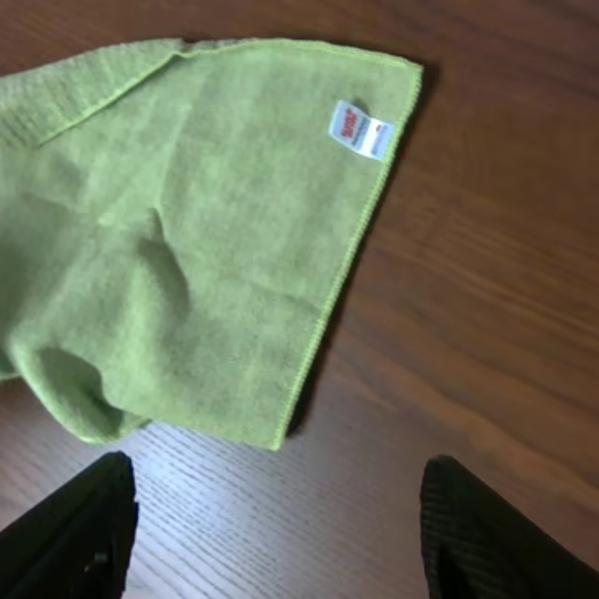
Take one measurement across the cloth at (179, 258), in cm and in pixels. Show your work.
Actual size ≈ 23.8 cm
Edge pixels: (173, 423), (187, 45)
Apparent size = √((187 - 173)² + (423 - 45)²) = 378 px
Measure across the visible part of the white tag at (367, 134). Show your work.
Actual size ≈ 3.7 cm
Edge pixels: (334, 118), (389, 145)
Apparent size = √((389 - 334)² + (145 - 118)²) = 61 px
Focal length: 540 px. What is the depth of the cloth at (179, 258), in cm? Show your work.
Distance = focal length · actual size / apparent size = 540 · 23.8 / 378 = 34.0 cm
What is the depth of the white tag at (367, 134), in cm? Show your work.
Distance = focal length · actual size / apparent size = 540 · 3.7 / 61 = 32.8 cm
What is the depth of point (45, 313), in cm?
35.9
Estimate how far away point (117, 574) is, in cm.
8.8
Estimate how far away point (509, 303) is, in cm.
28.7
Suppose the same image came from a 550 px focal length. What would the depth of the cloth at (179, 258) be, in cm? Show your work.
Distance = focal length · actual size / apparent size = 550 · 23.8 / 378 = 34.6 cm
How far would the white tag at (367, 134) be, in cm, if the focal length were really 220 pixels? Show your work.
Distance = focal length · actual size / apparent size = 220 · 3.7 / 61 = 13.3 cm
